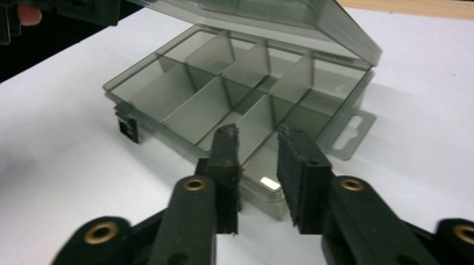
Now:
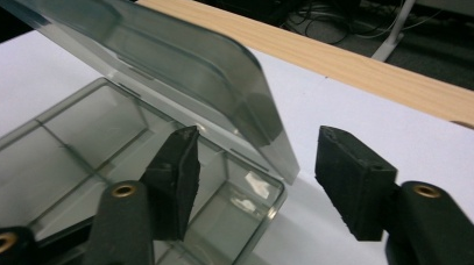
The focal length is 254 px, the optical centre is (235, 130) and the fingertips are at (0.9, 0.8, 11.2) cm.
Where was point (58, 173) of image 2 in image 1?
[177, 87]
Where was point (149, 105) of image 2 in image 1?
[238, 33]
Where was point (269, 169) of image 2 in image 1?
[354, 58]
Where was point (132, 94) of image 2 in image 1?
[220, 31]
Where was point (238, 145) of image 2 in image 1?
[322, 46]
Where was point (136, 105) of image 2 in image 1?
[226, 38]
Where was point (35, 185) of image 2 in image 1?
[165, 91]
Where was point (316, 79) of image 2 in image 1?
[380, 15]
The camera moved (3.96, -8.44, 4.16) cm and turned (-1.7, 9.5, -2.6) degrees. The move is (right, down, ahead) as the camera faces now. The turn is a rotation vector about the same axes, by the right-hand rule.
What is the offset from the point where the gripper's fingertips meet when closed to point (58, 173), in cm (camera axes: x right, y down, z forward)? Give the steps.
In image 1: (177, 87)
Lens distortion: small
Without the rotation = (177, 87) rotated by (1.7, -9.5, 2.6) degrees = (132, 73)
Parallax in y = 73 − 173 = -100 px
Pixels from centre = 73 − 130 = -57 px
Depth = (focal length × move down − pixels from centre × move ahead) ÷ parallax = (254 × (-8.44) − (-57) × 4.16) ÷ (-100) = (-2143.76 − (-237.12)) ÷ (-100) = -1906.64 ÷ (-100) = 19.1 cm
Right of the camera ≈ -13.5 cm
Down from the camera ≈ 3.3 cm
Offset = (right, down, depth) − fingertips = (-13.5, 3.3, 19.1) − (0.9, 0.8, 11.2) = (-14.4, 2.5, 7.9) cm
Between the fingers? no
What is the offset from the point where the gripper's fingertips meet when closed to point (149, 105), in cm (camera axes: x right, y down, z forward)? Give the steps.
In image 1: (238, 33)
Lens distortion: small
Without the rotation = (238, 33) rotated by (1.7, -9.5, 2.6) degrees = (200, 22)
Parallax in y = 22 − 105 = -83 px
Pixels from centre = 22 − 130 = -108 px
Depth = (focal length × move down − pixels from centre × move ahead) ÷ parallax = (254 × (-8.44) − (-108) × 4.16) ÷ (-83) = (-2143.76 − (-449.28)) ÷ (-83) = -1694.48 ÷ (-83) = 20.4 cm
Right of the camera = (x − centre x) × depth ÷ focal length = (149 − 235) × 20.4 ÷ 254 = -6.9 cm
Down from the camera = (y − centre y) × depth ÷ focal length = (105 − 130) × 20.4 ÷ 254 = -2.0 cm
Offset = (right, down, depth) − fingertips = (-6.9, -2.0, 20.4) − (0.9, 0.8, 11.2) = (-7.8, -2.8, 9.2) cm
Between the fingers? no
